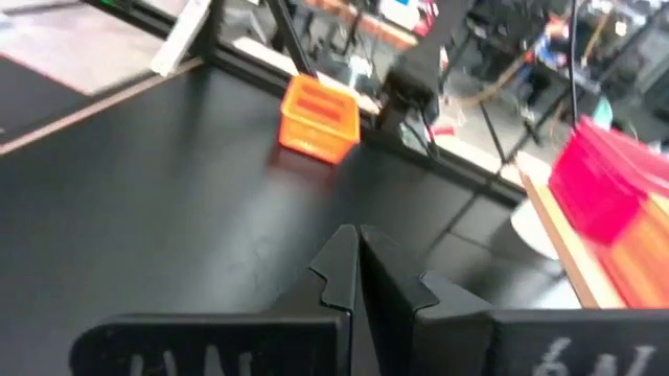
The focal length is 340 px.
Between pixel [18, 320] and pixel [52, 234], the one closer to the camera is pixel [18, 320].
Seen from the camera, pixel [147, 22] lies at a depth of 24 inches.
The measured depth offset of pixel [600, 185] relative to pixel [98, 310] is 2 inches.
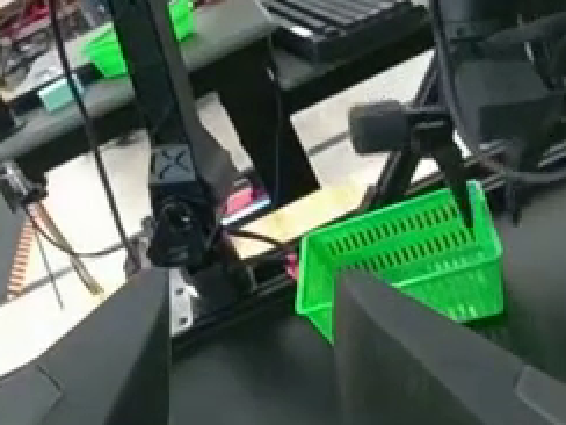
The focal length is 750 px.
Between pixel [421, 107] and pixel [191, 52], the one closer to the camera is pixel [421, 107].
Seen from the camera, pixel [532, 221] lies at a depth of 26 inches.
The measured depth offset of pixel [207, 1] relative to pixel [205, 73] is 8 inches.
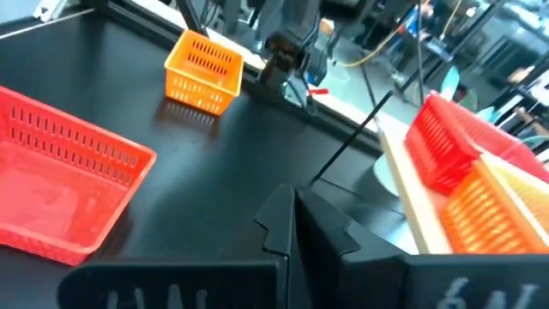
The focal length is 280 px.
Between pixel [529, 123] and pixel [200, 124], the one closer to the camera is pixel [200, 124].
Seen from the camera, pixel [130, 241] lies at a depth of 10 inches.
